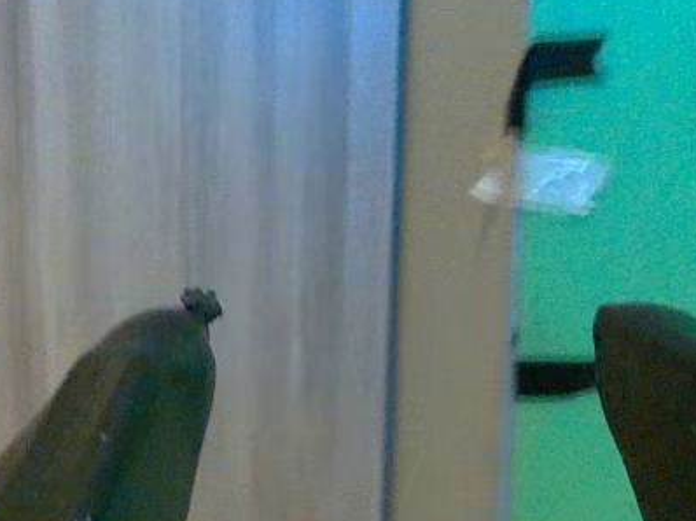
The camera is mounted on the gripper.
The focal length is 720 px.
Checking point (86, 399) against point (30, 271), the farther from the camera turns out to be point (30, 271).
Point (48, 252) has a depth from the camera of 444 millimeters.
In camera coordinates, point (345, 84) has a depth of 471 millimeters.
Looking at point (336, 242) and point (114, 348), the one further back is point (336, 242).
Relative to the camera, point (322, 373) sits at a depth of 491 millimeters.
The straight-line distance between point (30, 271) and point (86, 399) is 411 millimeters.
